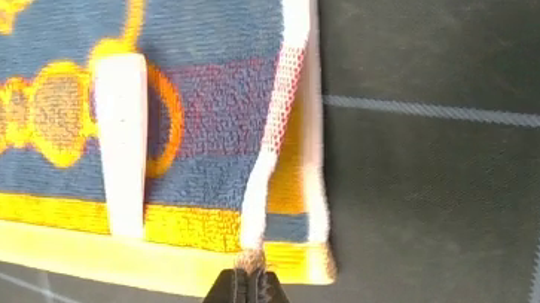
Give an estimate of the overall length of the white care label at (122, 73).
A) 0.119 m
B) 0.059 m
B) 0.059 m
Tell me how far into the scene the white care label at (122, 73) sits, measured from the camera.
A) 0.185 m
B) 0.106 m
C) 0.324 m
A) 0.185 m
